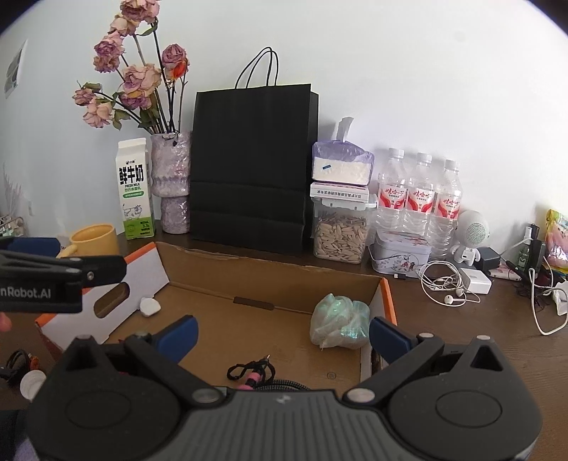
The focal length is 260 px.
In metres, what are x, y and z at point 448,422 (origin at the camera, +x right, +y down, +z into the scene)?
(0.035, 0.036, 0.040)

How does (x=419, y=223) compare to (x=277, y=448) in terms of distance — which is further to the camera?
(x=419, y=223)

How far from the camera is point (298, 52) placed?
452mm

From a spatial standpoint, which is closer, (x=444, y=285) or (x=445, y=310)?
(x=445, y=310)

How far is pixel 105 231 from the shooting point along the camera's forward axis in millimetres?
416

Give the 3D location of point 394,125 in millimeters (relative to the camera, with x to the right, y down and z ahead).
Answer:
(230, -272, 470)

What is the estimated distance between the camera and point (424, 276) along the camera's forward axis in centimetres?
43.6

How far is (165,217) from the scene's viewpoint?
58.0cm

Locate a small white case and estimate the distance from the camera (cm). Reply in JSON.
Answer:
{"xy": [149, 305], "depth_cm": 31.4}

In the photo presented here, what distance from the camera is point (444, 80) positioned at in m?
0.392

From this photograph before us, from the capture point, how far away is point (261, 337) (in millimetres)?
299

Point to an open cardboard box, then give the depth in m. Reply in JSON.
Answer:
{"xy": [270, 268], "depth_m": 0.330}

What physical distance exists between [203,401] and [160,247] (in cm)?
35.5

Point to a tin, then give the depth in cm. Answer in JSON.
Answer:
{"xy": [401, 253], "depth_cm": 44.0}

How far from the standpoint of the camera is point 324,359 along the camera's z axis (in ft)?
0.883

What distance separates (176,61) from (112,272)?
1.408 ft

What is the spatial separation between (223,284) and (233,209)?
0.211 meters

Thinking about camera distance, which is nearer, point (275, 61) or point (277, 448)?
point (277, 448)

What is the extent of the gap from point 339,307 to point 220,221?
0.356 metres

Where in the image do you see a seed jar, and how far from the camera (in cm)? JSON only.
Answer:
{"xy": [340, 237], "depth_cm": 47.5}

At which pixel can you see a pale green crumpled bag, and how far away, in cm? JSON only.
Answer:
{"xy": [339, 321], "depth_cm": 25.9}

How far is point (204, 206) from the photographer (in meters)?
0.540
